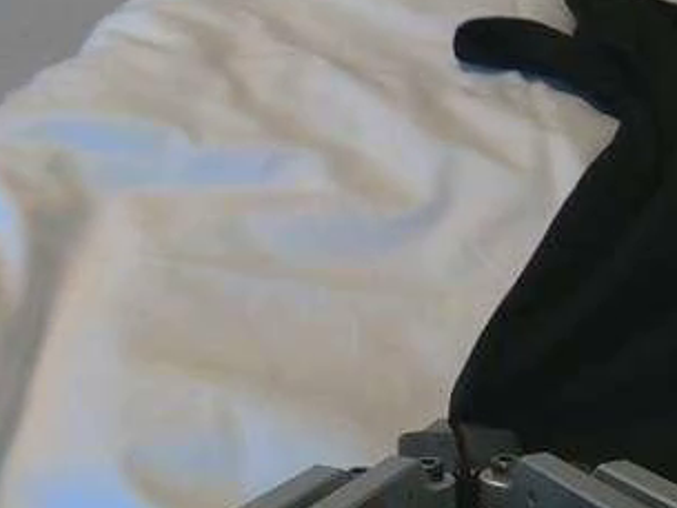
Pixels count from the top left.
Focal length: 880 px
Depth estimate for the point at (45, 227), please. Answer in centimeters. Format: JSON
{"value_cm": 38.8}
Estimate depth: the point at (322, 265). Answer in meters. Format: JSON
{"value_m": 0.384}
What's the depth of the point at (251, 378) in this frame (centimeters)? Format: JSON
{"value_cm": 32.5}
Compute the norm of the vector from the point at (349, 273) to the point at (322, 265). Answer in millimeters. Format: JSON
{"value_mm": 13}
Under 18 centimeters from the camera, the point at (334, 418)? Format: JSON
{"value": false}
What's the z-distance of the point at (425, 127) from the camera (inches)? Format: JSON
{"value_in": 18.9}
